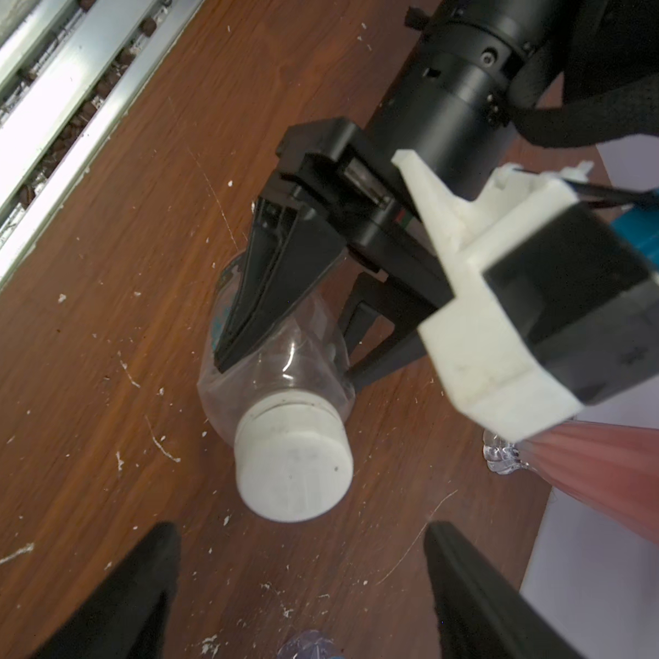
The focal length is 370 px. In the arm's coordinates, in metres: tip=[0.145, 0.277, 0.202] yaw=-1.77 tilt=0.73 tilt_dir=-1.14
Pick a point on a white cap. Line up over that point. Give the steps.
White cap: at (289, 445)
Going straight down, the gripper lands at: (229, 488)
Error right in the picture ≈ 0.015 m
Error up in the picture ≈ 0.014 m
Picture right, in the arm's axes = (cos(yaw), sin(yaw)) = (cos(-1.77), sin(-1.77)) = (-0.198, -0.980)
Picture up, in the arm's axes = (-sin(yaw), cos(yaw)) = (0.980, -0.198)
Move = error right × picture right + error up × picture up = 0.015 × (-0.198, -0.980) + 0.014 × (0.980, -0.198) = (0.011, -0.017) m
Target = tip + move = (0.145, 0.277) + (0.011, -0.017) = (0.156, 0.260) m
Distance to move = √(0.011² + (-0.017)²) = 0.02025 m
Lined up already (within 0.02 m)? 0.02025 ≥ 0.02, so no
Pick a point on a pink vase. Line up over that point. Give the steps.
Pink vase: at (648, 476)
Going straight down, the gripper lands at: (229, 488)
Error right in the picture ≈ 0.388 m
Error up in the picture ≈ -0.079 m (as if seen from straight overhead; perspective puts the point's pixel above the landing spot)
Picture right, in the arm's axes = (cos(yaw), sin(yaw)) = (cos(-1.77), sin(-1.77)) = (-0.198, -0.980)
Picture up, in the arm's axes = (-sin(yaw), cos(yaw)) = (0.980, -0.198)
Move = error right × picture right + error up × picture up = 0.388 × (-0.198, -0.980) + (-0.079) × (0.980, -0.198) = (-0.154, -0.365) m
Target = tip + move = (0.145, 0.277) + (-0.154, -0.365) = (-0.009, -0.088) m
Distance to move = √((-0.154)² + (-0.365)²) = 0.396 m
Lined up already (within 0.02 m)? 0.396 ≥ 0.02, so no
